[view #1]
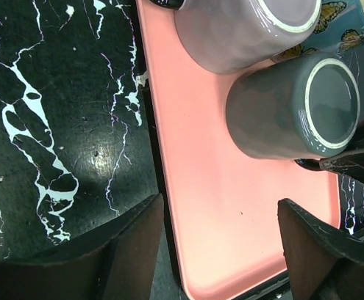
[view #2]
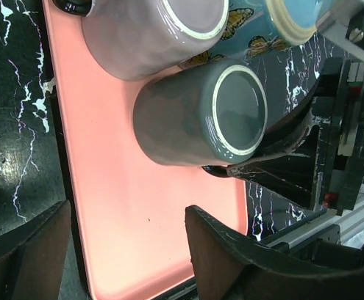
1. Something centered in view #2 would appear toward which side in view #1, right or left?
Right.
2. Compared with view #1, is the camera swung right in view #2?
Yes.
